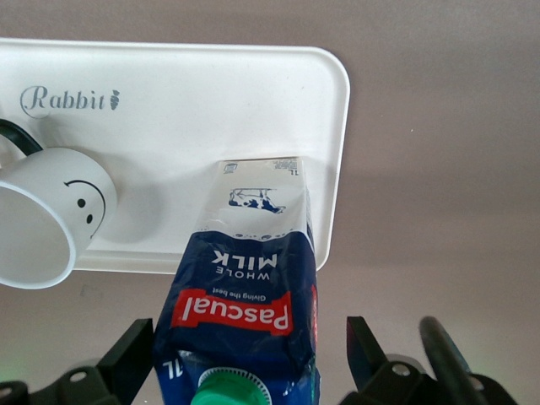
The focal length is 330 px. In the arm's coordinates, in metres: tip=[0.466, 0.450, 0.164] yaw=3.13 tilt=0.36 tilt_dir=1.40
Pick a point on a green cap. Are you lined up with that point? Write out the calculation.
Green cap: pixel (224, 387)
Spot straight below the gripper: (268, 189)
Error right in the picture: about -0.004 m
Error up in the picture: about 0.014 m (measured in the arm's xy plane; from this camera angle, the point appears below the landing spot)
Picture right, in the arm's axes = (cos(yaw), sin(yaw)) = (cos(3.13), sin(3.13)) = (-1.000, 0.012)
Picture up, in the arm's axes = (-sin(yaw), cos(yaw)) = (-0.012, -1.000)
Move = error right * picture right + error up * picture up = -0.004 * (-1.000, 0.012) + 0.014 * (-0.012, -1.000) = (0.004, -0.014) m
Goal = tip + move = (0.466, 0.450) + (0.004, -0.014) = (0.470, 0.436) m
Distance to move = sqrt(0.004^2 + (-0.014)^2) = 0.015 m
Lined up (within 0.02 m)? 0.015 < 0.02, so yes
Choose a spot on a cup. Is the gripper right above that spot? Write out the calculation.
Cup: pixel (59, 200)
Spot straight below the gripper: (268, 189)
Error right in the picture: about -0.142 m
Error up in the picture: about 0.027 m (measured in the arm's xy plane; from this camera angle, the point appears below the landing spot)
Picture right, in the arm's axes = (cos(yaw), sin(yaw)) = (cos(3.13), sin(3.13)) = (-1.000, 0.012)
Picture up, in the arm's axes = (-sin(yaw), cos(yaw)) = (-0.012, -1.000)
Move = error right * picture right + error up * picture up = -0.142 * (-1.000, 0.012) + 0.027 * (-0.012, -1.000) = (0.142, -0.029) m
Goal = tip + move = (0.466, 0.450) + (0.142, -0.029) = (0.608, 0.421) m
Distance to move = sqrt(0.142^2 + (-0.029)^2) = 0.145 m
Lined up (within 0.02 m)? 0.145 >= 0.02, so no
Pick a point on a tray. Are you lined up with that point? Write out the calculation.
Tray: pixel (160, 111)
Spot straight below the gripper: (268, 189)
Error right in the picture: about -0.089 m
Error up in the picture: about 0.073 m
Picture right, in the arm's axes = (cos(yaw), sin(yaw)) = (cos(3.13), sin(3.13)) = (-1.000, 0.012)
Picture up, in the arm's axes = (-sin(yaw), cos(yaw)) = (-0.012, -1.000)
Move = error right * picture right + error up * picture up = -0.089 * (-1.000, 0.012) + 0.073 * (-0.012, -1.000) = (0.088, -0.074) m
Goal = tip + move = (0.466, 0.450) + (0.088, -0.074) = (0.554, 0.376) m
Distance to move = sqrt(0.088^2 + (-0.074)^2) = 0.115 m
Lined up (within 0.02 m)? 0.115 >= 0.02, so no
